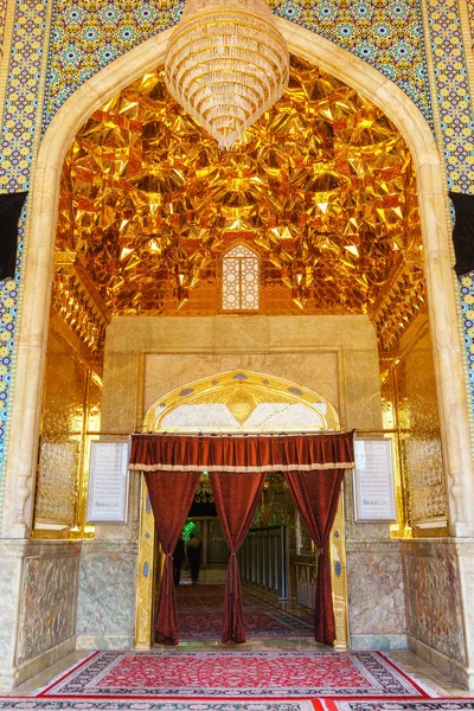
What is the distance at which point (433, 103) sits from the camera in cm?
508

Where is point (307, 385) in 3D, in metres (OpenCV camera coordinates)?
(0.75, 0.32, 7.18)

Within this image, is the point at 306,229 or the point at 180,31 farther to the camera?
the point at 306,229

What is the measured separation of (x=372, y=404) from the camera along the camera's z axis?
279 inches

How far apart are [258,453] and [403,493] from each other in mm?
1492

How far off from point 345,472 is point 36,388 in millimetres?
3484

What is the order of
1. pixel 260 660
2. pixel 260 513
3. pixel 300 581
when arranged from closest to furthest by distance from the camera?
1. pixel 260 660
2. pixel 300 581
3. pixel 260 513

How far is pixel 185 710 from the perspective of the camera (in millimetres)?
3959

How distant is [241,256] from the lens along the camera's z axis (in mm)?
7598

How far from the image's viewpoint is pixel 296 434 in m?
6.94

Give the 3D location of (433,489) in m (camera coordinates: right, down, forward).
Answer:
(1.66, 1.14, 5.70)

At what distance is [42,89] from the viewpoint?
5141 mm

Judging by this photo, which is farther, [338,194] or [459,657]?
[338,194]

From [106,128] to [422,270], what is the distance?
2.98 m

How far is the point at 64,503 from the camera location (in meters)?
6.13

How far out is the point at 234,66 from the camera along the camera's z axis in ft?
12.0

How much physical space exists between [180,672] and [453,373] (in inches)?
118

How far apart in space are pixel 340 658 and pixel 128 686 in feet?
6.54

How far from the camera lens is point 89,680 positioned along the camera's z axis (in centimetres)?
478

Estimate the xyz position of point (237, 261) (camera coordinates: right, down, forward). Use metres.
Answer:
(0.01, -1.06, 7.59)

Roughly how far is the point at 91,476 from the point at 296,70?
4.25m

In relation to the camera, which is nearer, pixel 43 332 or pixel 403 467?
pixel 43 332

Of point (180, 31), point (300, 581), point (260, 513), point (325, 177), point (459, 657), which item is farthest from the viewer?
point (260, 513)
